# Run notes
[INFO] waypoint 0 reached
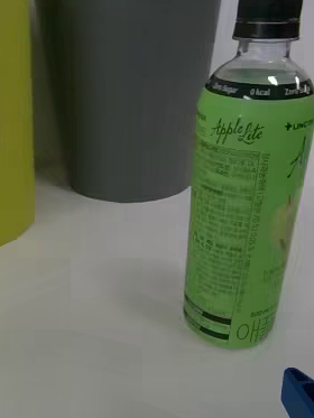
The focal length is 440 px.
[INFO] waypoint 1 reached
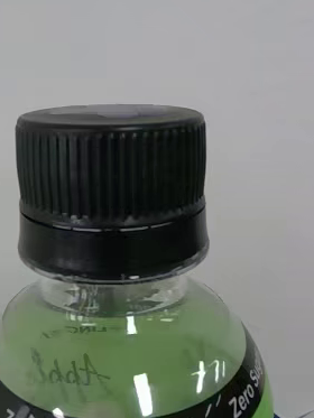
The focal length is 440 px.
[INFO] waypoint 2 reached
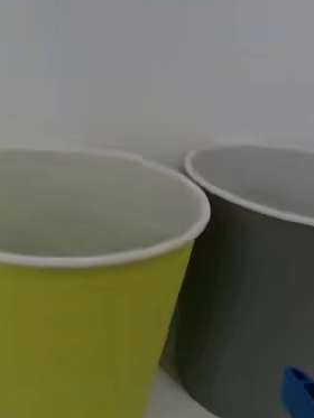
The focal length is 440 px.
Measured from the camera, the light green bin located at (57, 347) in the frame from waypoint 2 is 10 in away.
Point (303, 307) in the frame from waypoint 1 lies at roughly 11 in from the camera.
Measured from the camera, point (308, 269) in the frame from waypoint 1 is 11 in away.
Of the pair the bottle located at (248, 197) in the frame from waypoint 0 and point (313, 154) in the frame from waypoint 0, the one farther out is point (313, 154) in the frame from waypoint 0.
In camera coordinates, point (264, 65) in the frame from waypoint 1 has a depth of 10 in.
